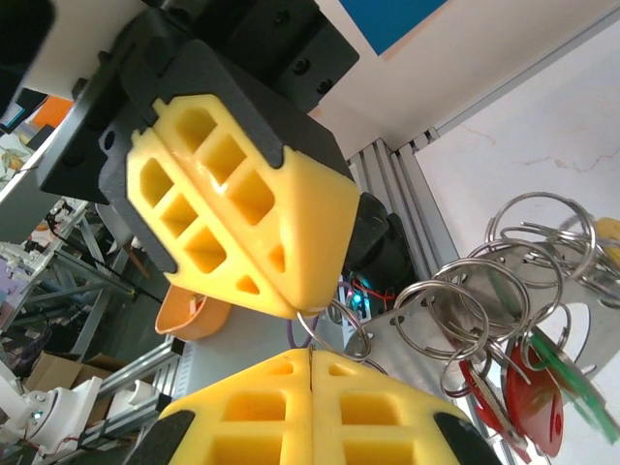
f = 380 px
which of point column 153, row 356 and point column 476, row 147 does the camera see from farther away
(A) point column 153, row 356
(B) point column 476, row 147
(A) point column 153, row 356
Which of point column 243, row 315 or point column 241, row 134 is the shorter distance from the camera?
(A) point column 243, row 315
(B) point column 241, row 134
(B) point column 241, row 134
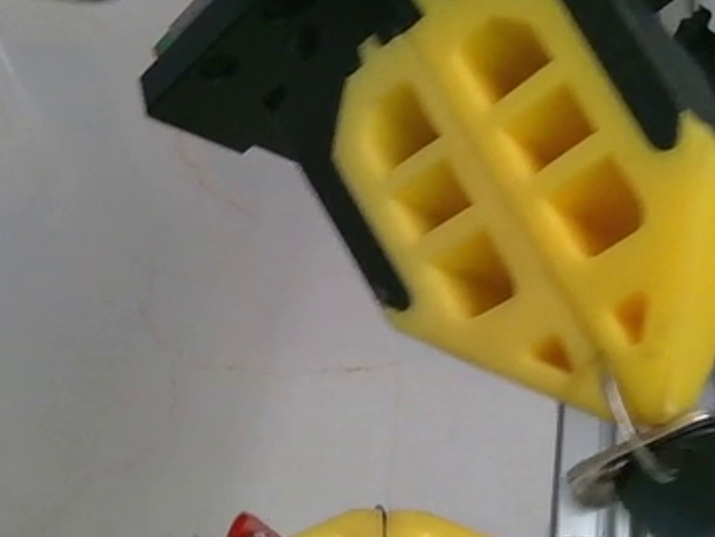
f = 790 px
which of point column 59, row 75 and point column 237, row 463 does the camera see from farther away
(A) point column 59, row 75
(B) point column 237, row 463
(A) point column 59, row 75
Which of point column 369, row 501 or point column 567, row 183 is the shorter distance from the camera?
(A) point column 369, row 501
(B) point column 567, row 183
(B) point column 567, row 183
